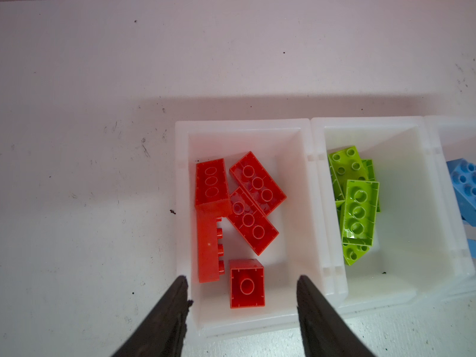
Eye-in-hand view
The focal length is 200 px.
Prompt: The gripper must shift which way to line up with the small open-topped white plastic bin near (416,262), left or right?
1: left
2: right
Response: 2: right

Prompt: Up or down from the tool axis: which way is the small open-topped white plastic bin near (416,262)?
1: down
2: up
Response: 1: down

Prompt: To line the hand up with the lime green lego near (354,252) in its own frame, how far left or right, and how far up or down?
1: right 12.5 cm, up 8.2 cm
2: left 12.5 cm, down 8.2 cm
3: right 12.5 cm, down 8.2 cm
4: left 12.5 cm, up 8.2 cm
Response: 3: right 12.5 cm, down 8.2 cm

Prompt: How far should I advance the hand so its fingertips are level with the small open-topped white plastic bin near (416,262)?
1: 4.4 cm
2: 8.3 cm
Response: 2: 8.3 cm

